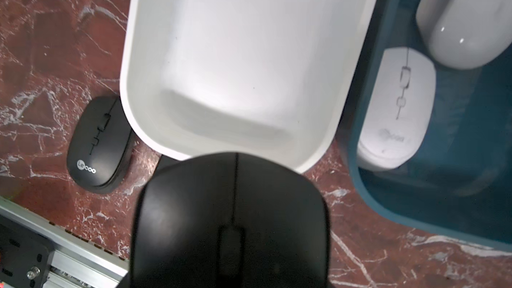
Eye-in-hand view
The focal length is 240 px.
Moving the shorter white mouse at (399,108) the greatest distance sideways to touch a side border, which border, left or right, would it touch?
left

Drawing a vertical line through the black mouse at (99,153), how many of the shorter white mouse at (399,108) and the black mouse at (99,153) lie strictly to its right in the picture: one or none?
one

